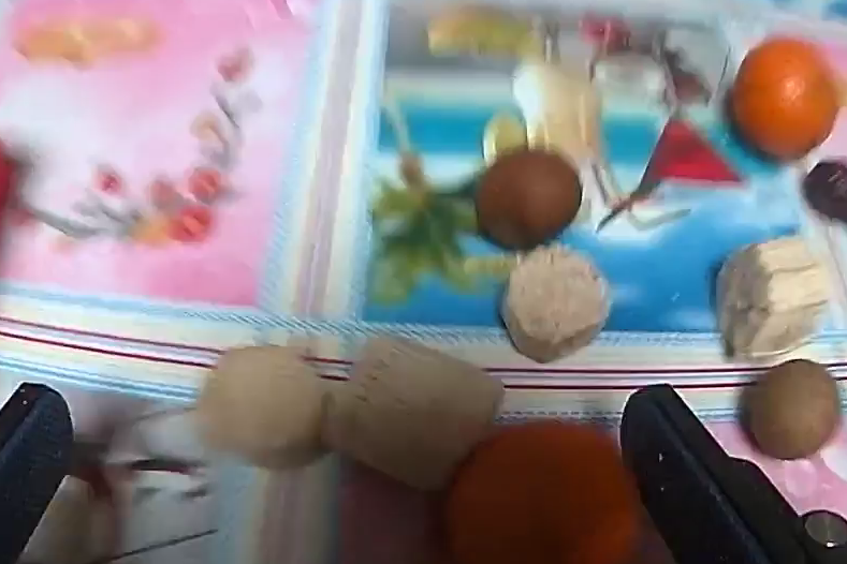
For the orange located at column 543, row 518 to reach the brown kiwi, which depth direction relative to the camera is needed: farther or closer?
farther

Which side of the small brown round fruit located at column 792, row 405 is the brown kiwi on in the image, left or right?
left

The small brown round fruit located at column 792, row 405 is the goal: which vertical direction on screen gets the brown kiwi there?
down

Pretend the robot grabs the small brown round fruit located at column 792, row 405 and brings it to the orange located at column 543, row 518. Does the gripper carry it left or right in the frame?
left

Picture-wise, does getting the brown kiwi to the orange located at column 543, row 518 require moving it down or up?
down

